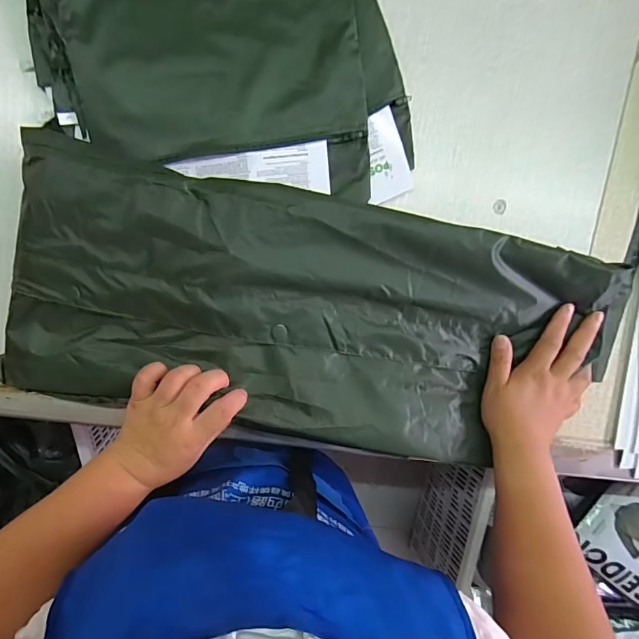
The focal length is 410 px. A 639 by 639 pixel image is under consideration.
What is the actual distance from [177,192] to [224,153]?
88mm

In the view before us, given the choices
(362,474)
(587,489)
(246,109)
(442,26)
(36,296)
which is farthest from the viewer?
(362,474)

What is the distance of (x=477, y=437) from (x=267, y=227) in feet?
1.019

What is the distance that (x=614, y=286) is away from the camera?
1.463ft

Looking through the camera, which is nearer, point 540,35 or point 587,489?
point 540,35

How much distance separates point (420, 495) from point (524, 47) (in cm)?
129.7

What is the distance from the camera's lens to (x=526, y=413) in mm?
435

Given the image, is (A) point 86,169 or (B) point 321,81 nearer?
(A) point 86,169

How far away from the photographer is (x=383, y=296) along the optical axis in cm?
40.2

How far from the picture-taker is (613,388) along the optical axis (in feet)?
1.731

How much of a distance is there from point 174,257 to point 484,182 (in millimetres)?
342

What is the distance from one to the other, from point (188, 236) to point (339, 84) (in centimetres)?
21.4

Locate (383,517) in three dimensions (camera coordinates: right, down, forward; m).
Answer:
(0.219, 0.708, 1.419)

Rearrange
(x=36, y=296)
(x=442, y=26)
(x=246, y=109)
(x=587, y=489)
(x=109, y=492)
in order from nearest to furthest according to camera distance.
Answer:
(x=109, y=492) < (x=36, y=296) < (x=246, y=109) < (x=442, y=26) < (x=587, y=489)

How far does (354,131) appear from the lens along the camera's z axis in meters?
0.428

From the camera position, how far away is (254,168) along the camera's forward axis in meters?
0.415

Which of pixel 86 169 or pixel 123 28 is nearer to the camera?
pixel 86 169

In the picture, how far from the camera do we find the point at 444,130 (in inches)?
18.45

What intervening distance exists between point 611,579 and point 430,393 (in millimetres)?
840

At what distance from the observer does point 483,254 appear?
41.5 cm

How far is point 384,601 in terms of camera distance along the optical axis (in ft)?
0.635

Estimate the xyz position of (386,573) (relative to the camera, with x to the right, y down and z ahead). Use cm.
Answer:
(3.6, 14.0, 21.7)

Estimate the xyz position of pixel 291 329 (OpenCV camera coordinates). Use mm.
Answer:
(-29, 11, 386)
